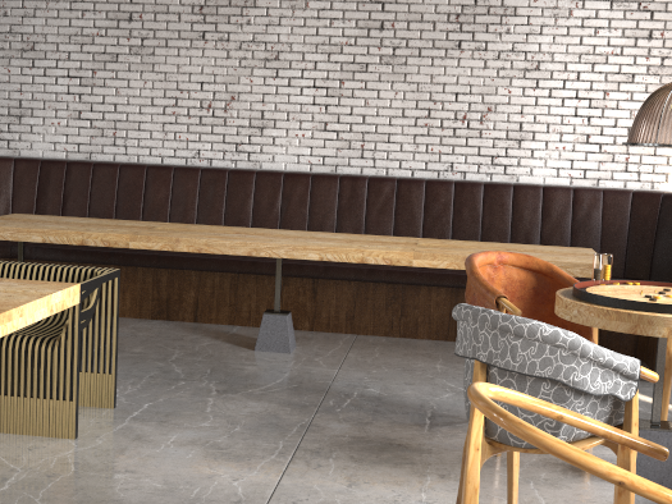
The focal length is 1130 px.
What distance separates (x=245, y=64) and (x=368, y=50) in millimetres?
1003

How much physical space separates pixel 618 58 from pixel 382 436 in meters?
4.53

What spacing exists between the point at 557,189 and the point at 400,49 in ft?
5.54

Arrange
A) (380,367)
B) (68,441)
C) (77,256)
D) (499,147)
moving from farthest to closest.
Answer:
(499,147)
(77,256)
(380,367)
(68,441)

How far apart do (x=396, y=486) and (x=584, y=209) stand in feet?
14.0

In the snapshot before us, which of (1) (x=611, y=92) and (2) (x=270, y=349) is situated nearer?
(2) (x=270, y=349)

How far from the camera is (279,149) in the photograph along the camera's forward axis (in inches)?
363

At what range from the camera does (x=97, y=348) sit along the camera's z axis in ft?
18.9

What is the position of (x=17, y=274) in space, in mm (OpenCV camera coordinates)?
(-1618, 114, 5704)

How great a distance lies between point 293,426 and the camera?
18.5 ft

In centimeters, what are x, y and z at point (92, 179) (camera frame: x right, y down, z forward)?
(-193, -57, 892)

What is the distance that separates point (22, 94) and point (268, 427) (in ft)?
16.3

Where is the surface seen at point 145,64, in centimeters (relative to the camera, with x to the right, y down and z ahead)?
(-157, -154, 927)

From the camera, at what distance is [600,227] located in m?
8.49

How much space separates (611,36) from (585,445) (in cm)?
567

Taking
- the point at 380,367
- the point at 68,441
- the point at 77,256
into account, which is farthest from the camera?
the point at 77,256

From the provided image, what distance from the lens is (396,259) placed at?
698cm

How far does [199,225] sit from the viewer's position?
8025 millimetres

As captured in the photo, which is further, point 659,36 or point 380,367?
point 659,36

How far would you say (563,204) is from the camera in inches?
336

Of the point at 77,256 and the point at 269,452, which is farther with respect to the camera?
the point at 77,256

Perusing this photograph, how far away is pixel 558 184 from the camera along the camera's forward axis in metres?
8.73

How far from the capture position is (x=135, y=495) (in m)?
4.47
